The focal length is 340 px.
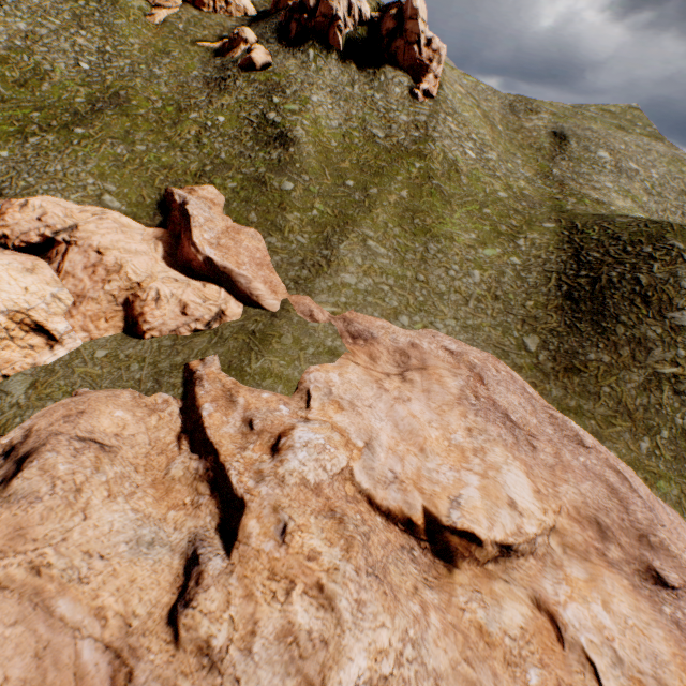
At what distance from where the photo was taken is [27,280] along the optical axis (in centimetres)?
2306

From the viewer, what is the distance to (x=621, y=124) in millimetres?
65438

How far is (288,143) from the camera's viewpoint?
37625 mm

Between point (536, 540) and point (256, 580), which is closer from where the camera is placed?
point (256, 580)

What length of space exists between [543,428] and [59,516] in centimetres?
2503

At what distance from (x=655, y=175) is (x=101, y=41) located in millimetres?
79984

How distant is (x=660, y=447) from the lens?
2328 centimetres

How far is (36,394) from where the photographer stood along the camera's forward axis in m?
21.4

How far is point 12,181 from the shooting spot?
31.3 meters

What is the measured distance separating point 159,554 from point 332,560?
699cm

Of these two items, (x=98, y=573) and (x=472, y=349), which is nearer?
(x=98, y=573)

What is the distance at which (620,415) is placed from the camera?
78.6ft

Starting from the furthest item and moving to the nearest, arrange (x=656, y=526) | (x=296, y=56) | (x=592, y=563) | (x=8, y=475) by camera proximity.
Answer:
(x=296, y=56)
(x=656, y=526)
(x=592, y=563)
(x=8, y=475)

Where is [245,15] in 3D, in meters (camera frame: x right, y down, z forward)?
(-16.03, -54.12, 56.69)

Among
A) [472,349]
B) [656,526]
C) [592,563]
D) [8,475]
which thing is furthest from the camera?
[472,349]

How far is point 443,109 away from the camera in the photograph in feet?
151

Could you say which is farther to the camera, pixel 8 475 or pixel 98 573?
pixel 8 475

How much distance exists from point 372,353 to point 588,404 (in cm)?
1580

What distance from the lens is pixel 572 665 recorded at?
551 inches

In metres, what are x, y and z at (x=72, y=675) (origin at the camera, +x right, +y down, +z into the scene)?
(-8.50, 10.45, 10.77)

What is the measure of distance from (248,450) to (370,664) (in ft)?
32.2

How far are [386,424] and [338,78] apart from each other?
157 feet

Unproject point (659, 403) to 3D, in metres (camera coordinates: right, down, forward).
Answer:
(22.47, 4.30, 24.33)
